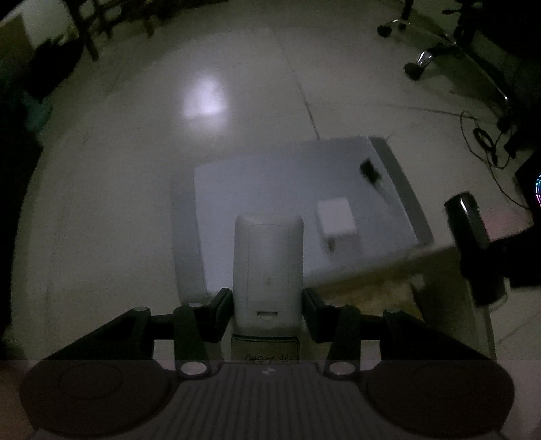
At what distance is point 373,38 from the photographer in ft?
2.280

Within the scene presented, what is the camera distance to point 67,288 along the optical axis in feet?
1.193

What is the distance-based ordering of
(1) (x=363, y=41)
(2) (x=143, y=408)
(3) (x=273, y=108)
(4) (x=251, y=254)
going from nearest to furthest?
(2) (x=143, y=408) → (4) (x=251, y=254) → (3) (x=273, y=108) → (1) (x=363, y=41)

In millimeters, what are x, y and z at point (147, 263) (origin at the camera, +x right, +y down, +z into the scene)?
(-205, 45, 382)

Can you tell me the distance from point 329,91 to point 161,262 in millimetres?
531

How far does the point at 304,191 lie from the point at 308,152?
0.293ft

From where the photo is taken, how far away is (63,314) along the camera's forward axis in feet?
1.130

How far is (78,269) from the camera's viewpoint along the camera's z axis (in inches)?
14.90

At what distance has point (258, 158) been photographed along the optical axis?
1.475 ft

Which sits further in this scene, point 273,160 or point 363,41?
point 363,41

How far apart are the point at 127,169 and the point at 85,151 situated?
0.189 m

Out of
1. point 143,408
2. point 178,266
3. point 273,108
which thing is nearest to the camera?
point 143,408

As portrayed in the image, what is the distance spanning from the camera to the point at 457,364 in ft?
0.168

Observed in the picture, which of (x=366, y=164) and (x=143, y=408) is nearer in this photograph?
(x=143, y=408)

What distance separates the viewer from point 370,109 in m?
0.513

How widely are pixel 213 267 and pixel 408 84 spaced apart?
72.6 cm

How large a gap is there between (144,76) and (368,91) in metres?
0.657

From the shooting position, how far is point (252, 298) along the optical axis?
14.5cm

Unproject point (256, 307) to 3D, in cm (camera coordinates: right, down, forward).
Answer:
(-0.9, 4.1, 14.4)

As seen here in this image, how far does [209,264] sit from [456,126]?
2.315ft

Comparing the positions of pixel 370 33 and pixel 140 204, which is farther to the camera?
pixel 370 33

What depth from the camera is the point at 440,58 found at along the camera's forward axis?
68.2 centimetres

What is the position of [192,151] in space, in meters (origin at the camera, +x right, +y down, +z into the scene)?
(-0.157, -0.168, 0.466)
